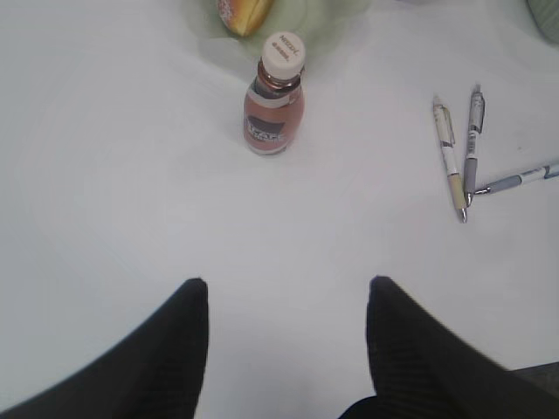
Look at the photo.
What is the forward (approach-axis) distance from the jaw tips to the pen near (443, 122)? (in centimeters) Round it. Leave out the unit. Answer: 39
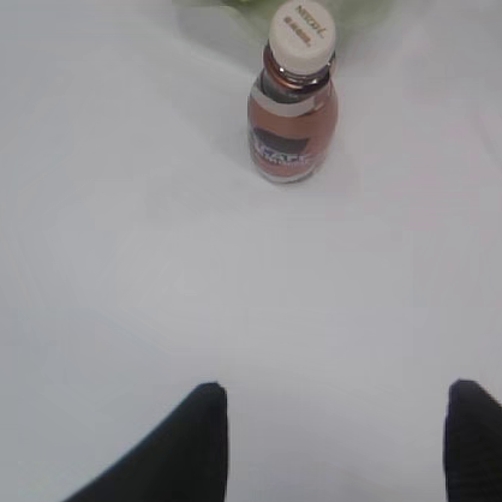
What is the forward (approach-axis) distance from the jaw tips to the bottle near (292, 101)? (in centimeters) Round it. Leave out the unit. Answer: 23
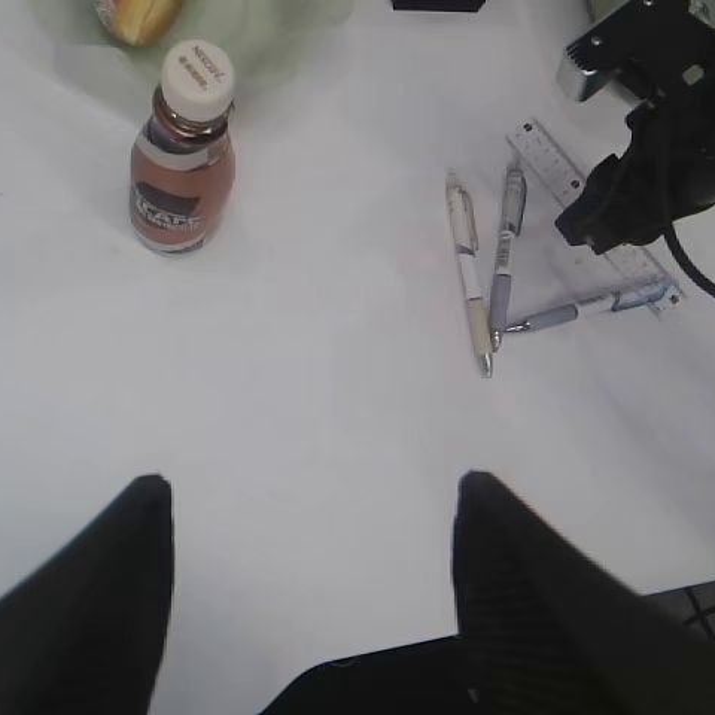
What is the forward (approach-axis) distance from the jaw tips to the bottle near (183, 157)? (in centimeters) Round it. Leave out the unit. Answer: 27
